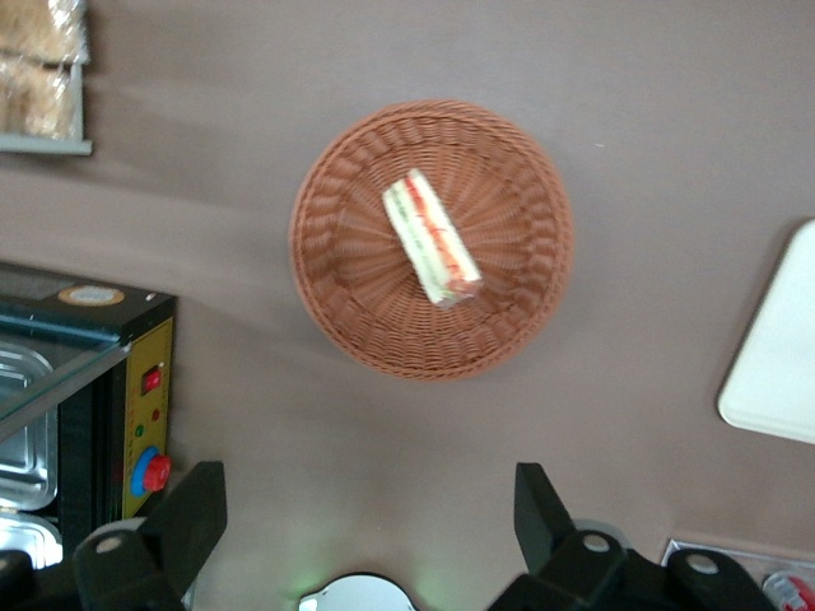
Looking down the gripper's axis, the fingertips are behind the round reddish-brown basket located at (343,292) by 41.3 cm.
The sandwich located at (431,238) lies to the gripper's right.
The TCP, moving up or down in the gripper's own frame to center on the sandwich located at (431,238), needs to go 7.0 cm up.
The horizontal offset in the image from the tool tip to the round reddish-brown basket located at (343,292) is 6.3 cm left.
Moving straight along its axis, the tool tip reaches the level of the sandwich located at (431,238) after 32.4 cm.
